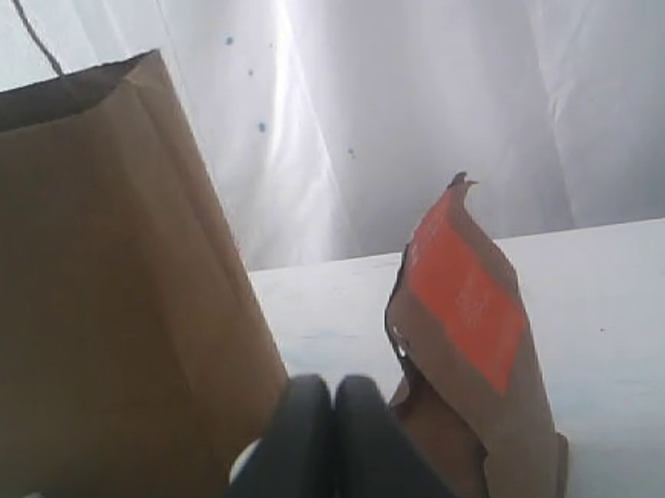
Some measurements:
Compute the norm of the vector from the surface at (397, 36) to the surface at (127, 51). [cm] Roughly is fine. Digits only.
31

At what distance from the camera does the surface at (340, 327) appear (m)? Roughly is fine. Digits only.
0.65

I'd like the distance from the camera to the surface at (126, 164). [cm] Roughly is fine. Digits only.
32

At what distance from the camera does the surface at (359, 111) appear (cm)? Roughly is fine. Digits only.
81

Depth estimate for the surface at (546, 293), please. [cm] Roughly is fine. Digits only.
61

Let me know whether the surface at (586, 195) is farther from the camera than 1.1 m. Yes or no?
No.

